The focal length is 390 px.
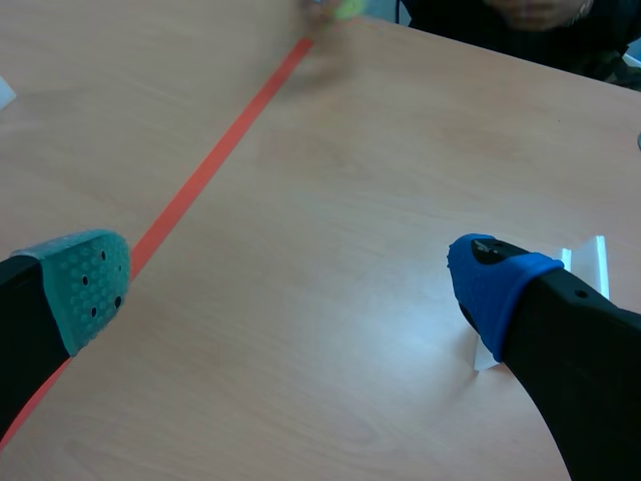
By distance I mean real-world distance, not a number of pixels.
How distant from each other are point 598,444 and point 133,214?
40.5cm

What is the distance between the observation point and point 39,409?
11.65 inches

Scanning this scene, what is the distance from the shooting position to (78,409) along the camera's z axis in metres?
0.297

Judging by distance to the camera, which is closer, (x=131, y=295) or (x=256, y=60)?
(x=131, y=295)

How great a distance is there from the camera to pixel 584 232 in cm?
40.8

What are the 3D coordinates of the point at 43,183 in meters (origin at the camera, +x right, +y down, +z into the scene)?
(-0.294, -0.057, 0.402)

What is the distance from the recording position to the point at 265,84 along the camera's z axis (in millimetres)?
497

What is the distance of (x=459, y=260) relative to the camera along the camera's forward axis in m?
0.109

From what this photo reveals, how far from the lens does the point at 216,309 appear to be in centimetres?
34.5

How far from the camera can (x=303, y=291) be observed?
35.8 cm

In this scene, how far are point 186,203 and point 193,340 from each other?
0.468 feet

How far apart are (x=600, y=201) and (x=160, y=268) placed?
1.532 feet

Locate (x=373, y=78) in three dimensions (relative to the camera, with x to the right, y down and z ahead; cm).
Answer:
(6.1, -21.0, 51.4)

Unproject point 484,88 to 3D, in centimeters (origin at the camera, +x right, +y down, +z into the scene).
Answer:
(20.9, -19.9, 51.5)

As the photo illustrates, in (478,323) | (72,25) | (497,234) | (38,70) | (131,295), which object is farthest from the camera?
(72,25)

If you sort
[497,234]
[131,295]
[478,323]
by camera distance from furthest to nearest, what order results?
1. [497,234]
2. [131,295]
3. [478,323]

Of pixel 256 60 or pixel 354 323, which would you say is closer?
pixel 354 323

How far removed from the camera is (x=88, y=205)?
1.282ft

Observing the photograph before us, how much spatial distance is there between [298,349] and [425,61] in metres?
0.427

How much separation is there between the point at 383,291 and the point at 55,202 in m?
0.338

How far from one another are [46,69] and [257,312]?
43.3 centimetres

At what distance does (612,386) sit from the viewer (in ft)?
0.210

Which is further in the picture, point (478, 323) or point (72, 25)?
point (72, 25)
